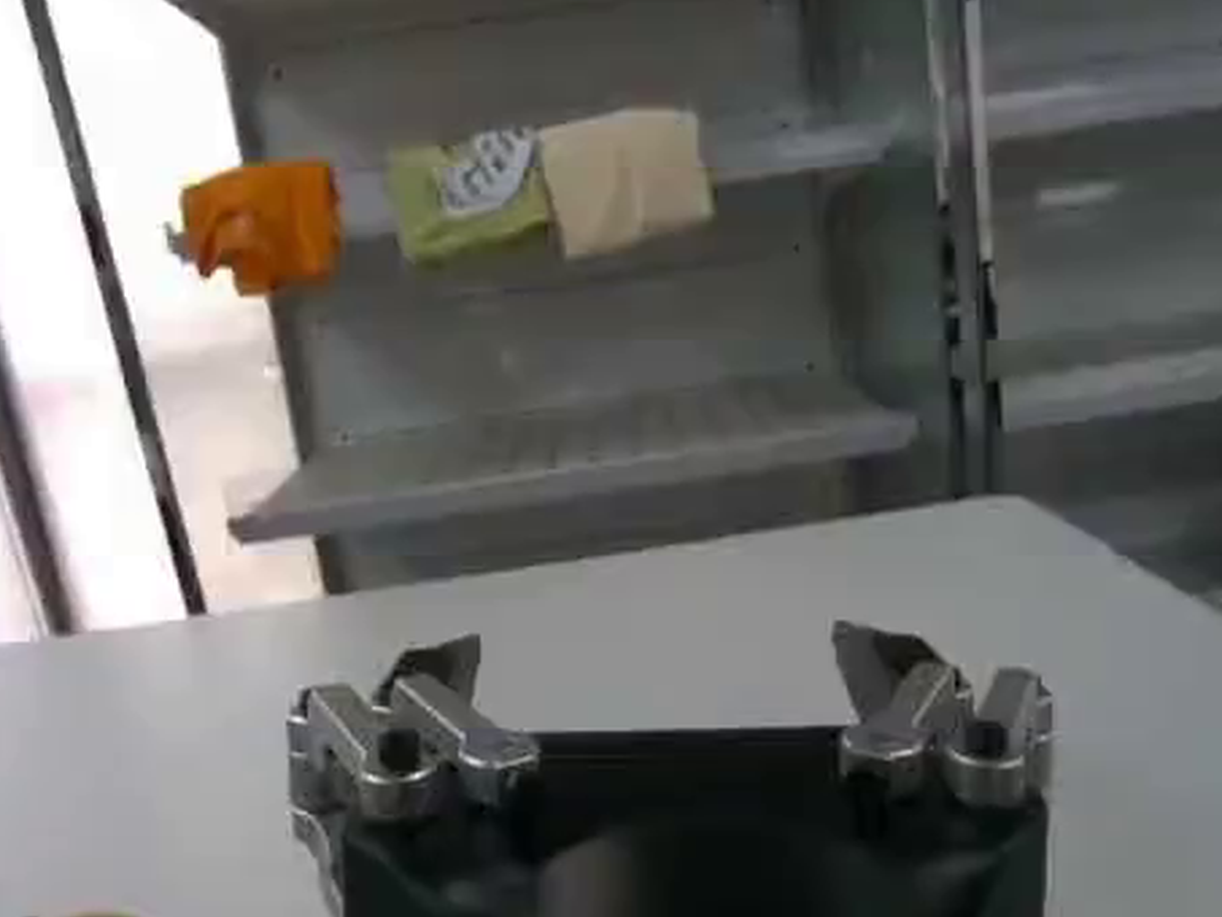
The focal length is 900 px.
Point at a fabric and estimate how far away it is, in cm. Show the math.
Location: (621, 160)
Opposite edges: (551, 196), (701, 162)
Span in pixels = √((701 - 551)² + (196 - 162)²) = 154 px
True span ≈ 18.6 cm
Distance from the camera = focal length · true span / span in pixels = 900 · 18.6 / 154 = 108.7 cm
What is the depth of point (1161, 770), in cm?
31.9
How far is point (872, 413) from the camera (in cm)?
122.0
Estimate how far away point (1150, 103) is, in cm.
109.7
